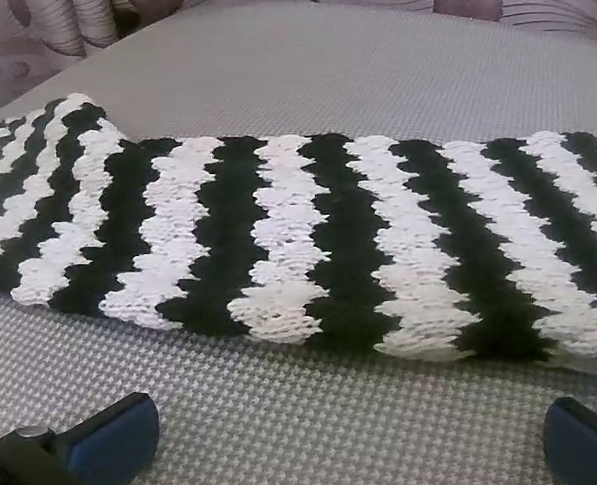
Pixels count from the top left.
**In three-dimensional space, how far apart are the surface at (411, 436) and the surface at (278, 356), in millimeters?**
It comes to 44 millimeters.

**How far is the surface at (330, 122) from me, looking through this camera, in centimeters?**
29.2 centimeters from the camera.

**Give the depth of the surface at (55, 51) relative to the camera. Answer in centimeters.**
Roughly 53.7 centimeters from the viewpoint.

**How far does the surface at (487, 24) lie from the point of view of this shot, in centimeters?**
About 41.5 centimeters.

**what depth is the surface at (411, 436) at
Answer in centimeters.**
14.3 centimeters, roughly.

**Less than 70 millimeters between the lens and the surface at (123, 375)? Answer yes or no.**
No.

